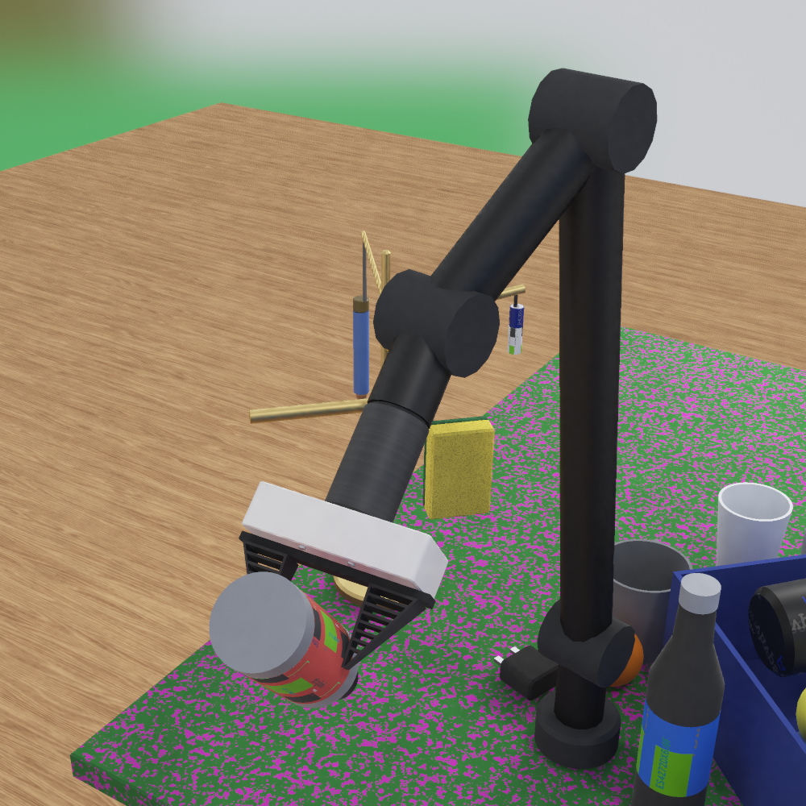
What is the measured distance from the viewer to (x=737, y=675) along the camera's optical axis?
102.7 cm

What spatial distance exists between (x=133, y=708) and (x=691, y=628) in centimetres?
52.8

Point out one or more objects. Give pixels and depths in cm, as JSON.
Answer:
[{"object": "battery", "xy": [515, 329], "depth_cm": 120.9}, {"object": "marker", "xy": [361, 346], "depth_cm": 129.0}]

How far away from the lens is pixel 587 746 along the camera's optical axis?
41.63 inches

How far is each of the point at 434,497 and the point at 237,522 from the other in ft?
6.77

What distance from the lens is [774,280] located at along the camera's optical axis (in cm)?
456.3

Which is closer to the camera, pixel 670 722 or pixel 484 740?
pixel 670 722

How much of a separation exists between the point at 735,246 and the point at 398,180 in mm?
1594

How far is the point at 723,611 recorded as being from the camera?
116.6cm

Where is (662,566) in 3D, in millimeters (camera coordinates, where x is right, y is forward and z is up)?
(267, 1245, -167)

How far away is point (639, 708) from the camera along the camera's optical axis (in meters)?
1.15

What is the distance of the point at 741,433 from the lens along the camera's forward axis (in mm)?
1624

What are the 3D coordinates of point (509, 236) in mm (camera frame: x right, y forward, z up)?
(69, 784, 108)

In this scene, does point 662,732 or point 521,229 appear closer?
point 521,229

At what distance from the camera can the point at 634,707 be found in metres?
1.15

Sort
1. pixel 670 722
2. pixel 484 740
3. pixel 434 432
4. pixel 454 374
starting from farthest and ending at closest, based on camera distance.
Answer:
pixel 484 740, pixel 434 432, pixel 670 722, pixel 454 374

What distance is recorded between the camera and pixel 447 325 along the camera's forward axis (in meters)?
0.77

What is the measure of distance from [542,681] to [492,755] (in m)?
0.10
